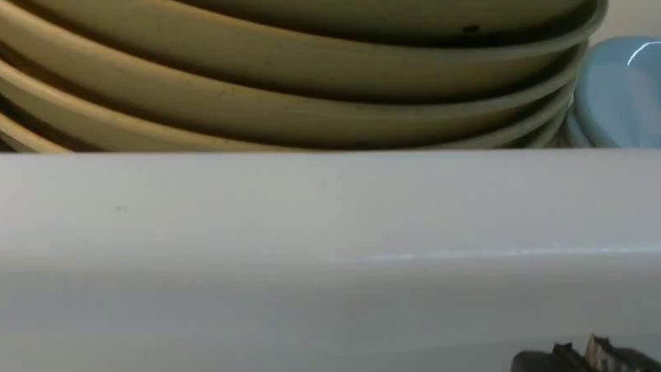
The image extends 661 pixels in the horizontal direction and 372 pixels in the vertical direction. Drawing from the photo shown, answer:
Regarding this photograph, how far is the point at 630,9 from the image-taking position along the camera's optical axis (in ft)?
1.545

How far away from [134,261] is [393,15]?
8.4cm

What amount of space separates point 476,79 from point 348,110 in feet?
0.101

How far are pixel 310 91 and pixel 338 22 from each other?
0.053 feet

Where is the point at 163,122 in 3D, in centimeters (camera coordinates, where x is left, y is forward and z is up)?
(3.8, 16.8, 1.4)

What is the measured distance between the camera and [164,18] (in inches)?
6.13

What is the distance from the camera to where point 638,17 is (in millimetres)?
461

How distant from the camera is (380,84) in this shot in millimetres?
165

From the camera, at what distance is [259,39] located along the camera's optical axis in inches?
6.11

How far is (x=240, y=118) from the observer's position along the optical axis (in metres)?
0.164

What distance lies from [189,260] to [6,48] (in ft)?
0.347

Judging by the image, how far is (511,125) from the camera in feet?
0.634

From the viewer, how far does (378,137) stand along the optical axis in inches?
6.77

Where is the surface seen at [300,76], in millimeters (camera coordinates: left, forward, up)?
(6, 161, 23)

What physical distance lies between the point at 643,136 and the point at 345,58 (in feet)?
0.443

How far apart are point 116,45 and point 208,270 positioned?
8.2 cm

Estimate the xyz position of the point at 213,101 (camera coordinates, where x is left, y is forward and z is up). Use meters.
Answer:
(0.025, 0.161, 0.018)

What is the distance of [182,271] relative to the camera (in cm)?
10.0
